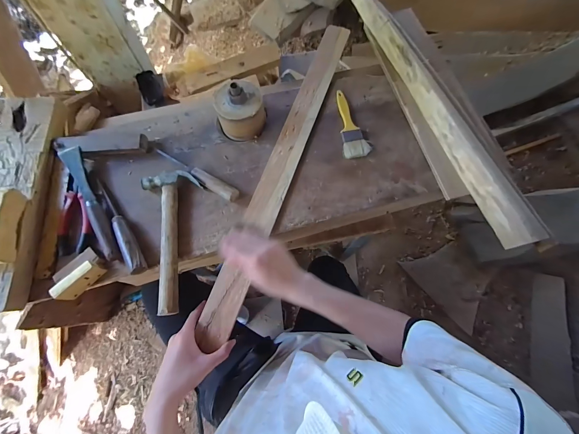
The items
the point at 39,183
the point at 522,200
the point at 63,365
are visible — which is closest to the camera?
the point at 522,200

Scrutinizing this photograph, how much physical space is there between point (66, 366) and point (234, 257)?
56.80 inches

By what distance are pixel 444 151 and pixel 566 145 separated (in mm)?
1447

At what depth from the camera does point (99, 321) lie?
119.7 centimetres

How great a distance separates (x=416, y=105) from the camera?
60.2 centimetres

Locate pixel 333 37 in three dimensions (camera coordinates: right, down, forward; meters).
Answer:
(0.114, -0.460, 0.683)

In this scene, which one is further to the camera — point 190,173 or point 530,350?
point 530,350

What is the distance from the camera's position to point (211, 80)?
28.77 inches

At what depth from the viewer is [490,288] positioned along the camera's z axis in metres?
1.17

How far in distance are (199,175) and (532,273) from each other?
1.43 m

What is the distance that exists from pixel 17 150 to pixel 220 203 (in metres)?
0.44

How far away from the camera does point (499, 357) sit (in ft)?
3.57

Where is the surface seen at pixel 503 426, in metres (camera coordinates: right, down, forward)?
(0.158, 0.154, 0.196)

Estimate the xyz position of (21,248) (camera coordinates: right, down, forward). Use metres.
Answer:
(-0.500, 0.059, 0.497)

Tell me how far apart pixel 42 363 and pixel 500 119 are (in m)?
2.73

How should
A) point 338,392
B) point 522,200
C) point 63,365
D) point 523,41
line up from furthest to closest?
point 523,41 → point 63,365 → point 522,200 → point 338,392

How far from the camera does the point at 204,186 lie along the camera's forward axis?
55.5 centimetres

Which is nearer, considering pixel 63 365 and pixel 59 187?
pixel 59 187

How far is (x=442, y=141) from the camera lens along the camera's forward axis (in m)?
0.57

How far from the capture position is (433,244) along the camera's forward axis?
1283mm

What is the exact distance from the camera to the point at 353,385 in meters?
0.28

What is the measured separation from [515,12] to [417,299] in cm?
175.9
